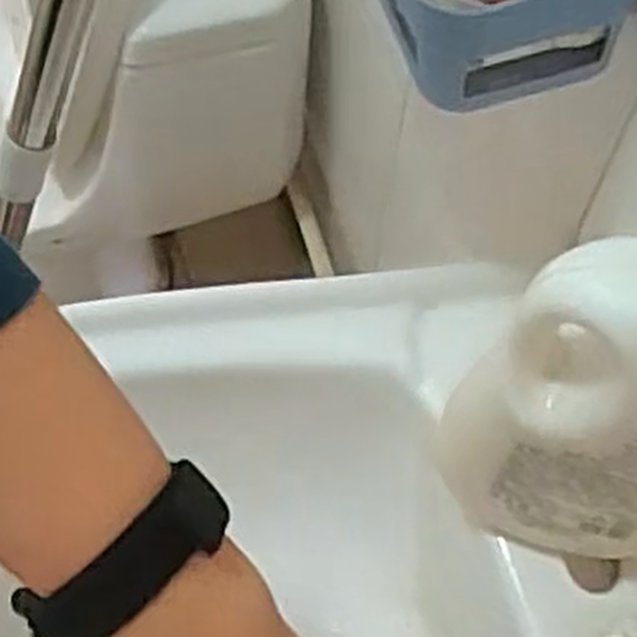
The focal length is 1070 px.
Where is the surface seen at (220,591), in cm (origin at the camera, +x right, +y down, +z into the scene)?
(-3.1, 8.5, 33.7)

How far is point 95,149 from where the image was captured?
1093 mm

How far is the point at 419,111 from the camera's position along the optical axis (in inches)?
41.57

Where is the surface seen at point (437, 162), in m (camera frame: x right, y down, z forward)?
(0.119, -0.159, 1.084)

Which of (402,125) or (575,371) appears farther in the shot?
(402,125)

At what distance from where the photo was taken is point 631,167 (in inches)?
20.81

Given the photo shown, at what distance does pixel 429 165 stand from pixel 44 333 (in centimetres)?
80.8

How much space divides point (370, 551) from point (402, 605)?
40 mm

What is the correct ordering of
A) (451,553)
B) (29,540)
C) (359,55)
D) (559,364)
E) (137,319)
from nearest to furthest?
(29,540) < (559,364) < (137,319) < (451,553) < (359,55)

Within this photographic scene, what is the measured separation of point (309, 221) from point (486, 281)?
0.67m

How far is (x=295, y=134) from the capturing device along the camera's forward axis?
109.2 centimetres

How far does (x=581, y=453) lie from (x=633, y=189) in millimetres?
154

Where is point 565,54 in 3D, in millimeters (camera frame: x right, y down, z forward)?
(113, -122, 497)

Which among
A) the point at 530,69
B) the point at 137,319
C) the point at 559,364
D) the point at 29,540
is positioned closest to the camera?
the point at 29,540

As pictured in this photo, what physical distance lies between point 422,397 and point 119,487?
0.29m

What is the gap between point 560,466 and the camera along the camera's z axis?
463 mm

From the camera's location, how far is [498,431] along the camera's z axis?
47.6cm

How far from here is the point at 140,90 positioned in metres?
1.04

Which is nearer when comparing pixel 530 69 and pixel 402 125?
pixel 530 69

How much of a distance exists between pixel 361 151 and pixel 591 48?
2.075ft

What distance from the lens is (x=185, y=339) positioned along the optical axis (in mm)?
590

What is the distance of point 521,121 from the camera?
1.03 metres

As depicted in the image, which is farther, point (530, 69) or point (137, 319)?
point (137, 319)
